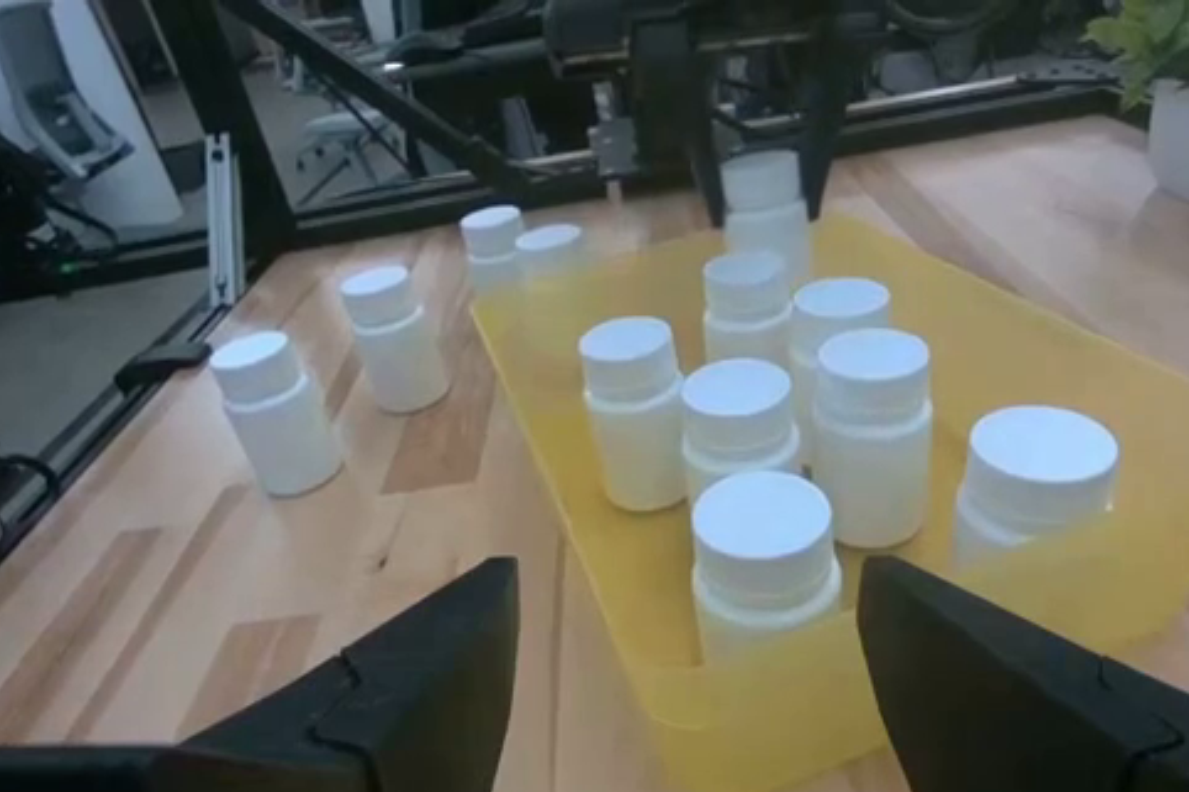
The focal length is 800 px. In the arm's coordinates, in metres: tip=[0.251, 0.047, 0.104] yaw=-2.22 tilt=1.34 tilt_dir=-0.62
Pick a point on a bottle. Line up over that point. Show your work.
Bottle: pixel (761, 210)
Going straight down, the gripper lands: below the picture
Gap right in the picture ~ 0.047 m
Gap up in the picture ~ 0.273 m
Picture right, in the arm's axes = (cos(yaw), sin(yaw)) = (cos(-2.22), sin(-2.22)) = (-0.605, -0.797)
Picture up, in the arm's axes = (-sin(yaw), cos(yaw)) = (0.797, -0.605)
Move = gap right * picture right + gap up * picture up = 0.047 * (-0.605, -0.797) + 0.273 * (0.797, -0.605) = (0.189, -0.203) m
Target = tip + move = (0.251, 0.047) + (0.189, -0.203) = (0.440, -0.156) m
Distance to move = sqrt(0.189**2 + (-0.203)**2) = 0.277 m
Lined up already (within 0.02 m)? 0.277 >= 0.02, so no
